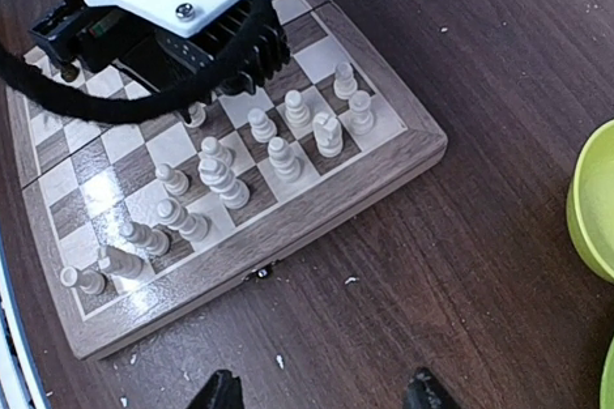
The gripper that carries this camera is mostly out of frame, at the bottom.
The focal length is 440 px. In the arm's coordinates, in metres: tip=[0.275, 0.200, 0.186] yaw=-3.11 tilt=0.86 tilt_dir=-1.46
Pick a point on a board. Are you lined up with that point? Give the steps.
Board: at (320, 195)
Where the gripper would land, going straight down: (348, 363)
Offset right in the picture ≈ -0.012 m
Offset up in the picture ≈ 0.102 m
Picture right, in the arm's axes = (cos(yaw), sin(yaw)) = (cos(-3.11), sin(-3.11)) = (-1.000, -0.032)
Picture up, in the arm's axes = (-sin(yaw), cos(yaw)) = (0.032, -1.000)
Move = offset right × picture right + offset up × picture up = -0.012 × (-1.000, -0.032) + 0.102 × (0.032, -1.000) = (0.015, -0.102) m
Target = tip + move = (0.275, 0.200) + (0.015, -0.102) = (0.290, 0.098) m
Distance to move = √(0.015² + (-0.102)²) = 0.103 m
Lined up (within 0.02 m)? 0.103 ≥ 0.02, so no
